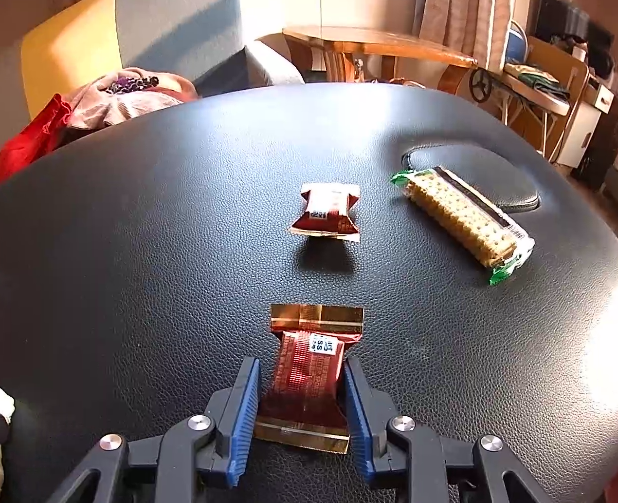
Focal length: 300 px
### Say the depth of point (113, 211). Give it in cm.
21.1 cm.

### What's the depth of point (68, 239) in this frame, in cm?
19.1 cm.

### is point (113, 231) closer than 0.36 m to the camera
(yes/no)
Yes.

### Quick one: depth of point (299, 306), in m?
0.125 m.

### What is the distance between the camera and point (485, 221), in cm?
17.5 cm.

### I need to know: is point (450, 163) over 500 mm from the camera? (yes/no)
No.

